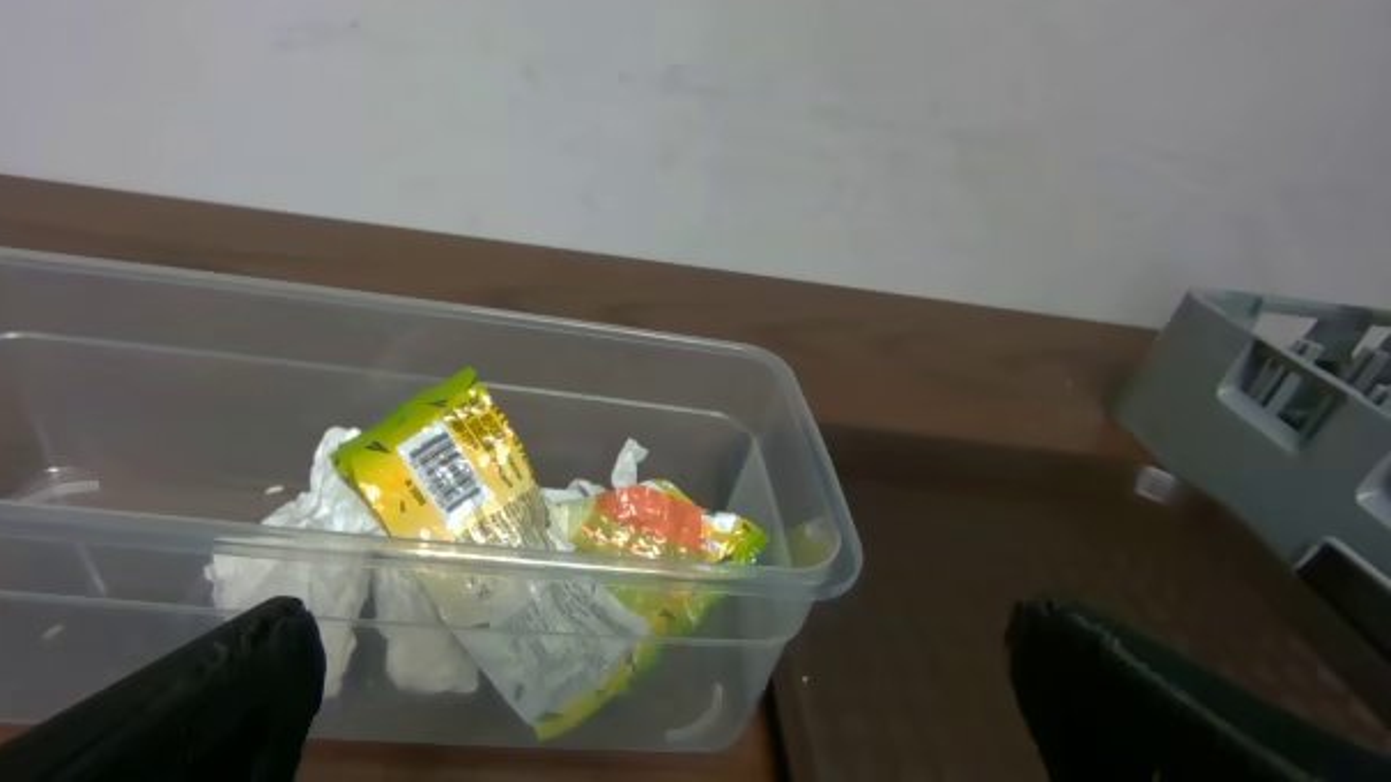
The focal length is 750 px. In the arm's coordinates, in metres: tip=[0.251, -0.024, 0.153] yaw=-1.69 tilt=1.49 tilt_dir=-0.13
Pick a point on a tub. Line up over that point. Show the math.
Tub: at (129, 417)
Spot straight below the gripper: below the picture
Offset right in the picture ≈ -0.196 m
Offset up in the picture ≈ 0.187 m
Picture right, in the arm's axes = (cos(yaw), sin(yaw)) = (cos(-1.69), sin(-1.69)) = (-0.119, -0.993)
Picture up, in the arm's axes = (-sin(yaw), cos(yaw)) = (0.993, -0.119)
Move = offset right × picture right + offset up × picture up = -0.196 × (-0.119, -0.993) + 0.187 × (0.993, -0.119) = (0.209, 0.172) m
New position = tip + move = (0.251, -0.024) + (0.209, 0.172) = (0.460, 0.148) m
Distance to move = √(0.209² + 0.172²) = 0.271 m
Lined up to begin with (within 0.02 m)? 0.271 ≥ 0.02, so no
